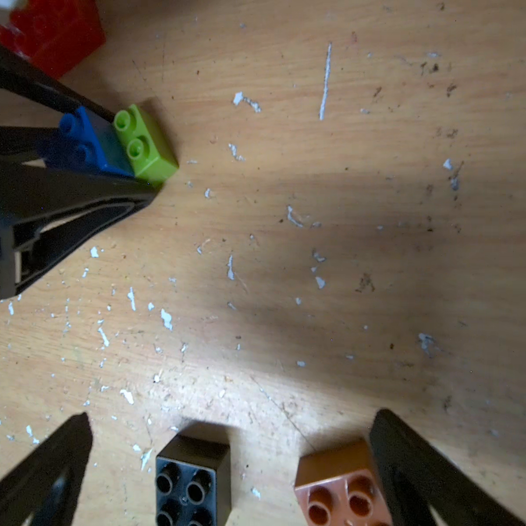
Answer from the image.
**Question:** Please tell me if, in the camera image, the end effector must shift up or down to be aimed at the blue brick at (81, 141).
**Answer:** Judging by the wrist camera, the tool tip reaches alignment with the blue brick at (81, 141) by moving up.

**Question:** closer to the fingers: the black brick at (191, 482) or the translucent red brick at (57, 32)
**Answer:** Among the black brick at (191, 482) and the translucent red brick at (57, 32), the end effector's fingertips are closer to the black brick.

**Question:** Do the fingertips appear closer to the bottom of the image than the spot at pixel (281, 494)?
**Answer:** No.

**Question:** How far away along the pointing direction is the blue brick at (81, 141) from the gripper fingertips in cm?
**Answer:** The along-axis distance from the fingertips to the blue brick at (81, 141) works out to 8.7 centimeters.

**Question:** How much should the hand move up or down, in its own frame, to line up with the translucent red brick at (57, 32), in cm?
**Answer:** The up/down offset of the translucent red brick at (57, 32) from the tool axis, in the gripper frame, is 12.1 centimeters up.

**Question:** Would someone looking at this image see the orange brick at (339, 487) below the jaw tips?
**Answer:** Yes.

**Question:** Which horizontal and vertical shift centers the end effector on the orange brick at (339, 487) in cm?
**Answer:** Depth aside, aligning with the orange brick at (339, 487) needs a move of 4.4 centimeters right and 3.5 centimeters down.

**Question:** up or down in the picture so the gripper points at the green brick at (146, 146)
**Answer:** In the camera picture, the vertical way to aim at the green brick at (146, 146) is up.

